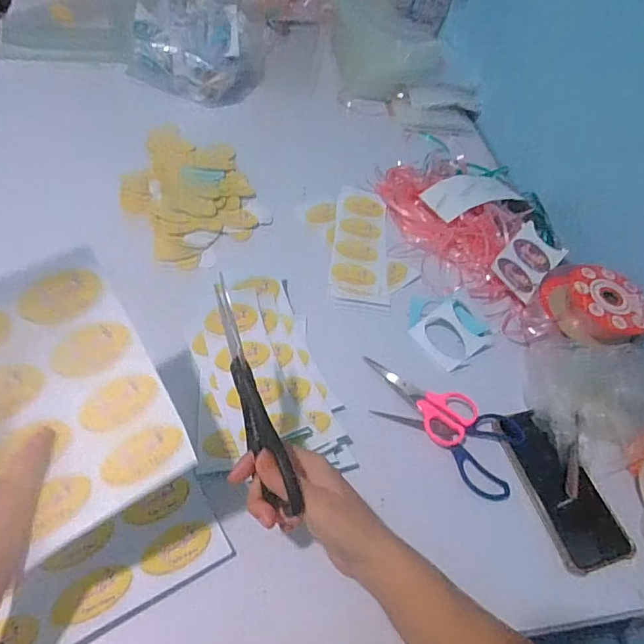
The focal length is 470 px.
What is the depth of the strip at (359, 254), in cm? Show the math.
Edges: (359, 190), (359, 303)
Actual span across the line of sight ≈ 16.8 cm
Apparent span = 303 − 190 = 113 px
Depth = focal length × actual span ÷ apparent span = 470 × 16.8 ÷ 113 = 69.9 cm
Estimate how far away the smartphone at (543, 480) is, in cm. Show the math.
Edges: (523, 411), (605, 567)
Actual span across the line of sight ≈ 18.7 cm
Apparent span = √((605 − 523)² + (567 − 411)²) = 176 px
Depth = focal length × actual span ÷ apparent span = 470 × 18.7 ÷ 176 = 49.9 cm
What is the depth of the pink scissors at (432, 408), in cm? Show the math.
Edges: (365, 361), (476, 405)
Actual span across the line of sight ≈ 13.9 cm
Apparent span = √((476 − 365)² + (405 − 361)²) = 119 px
Depth = focal length × actual span ÷ apparent span = 470 × 13.9 ÷ 119 = 54.9 cm
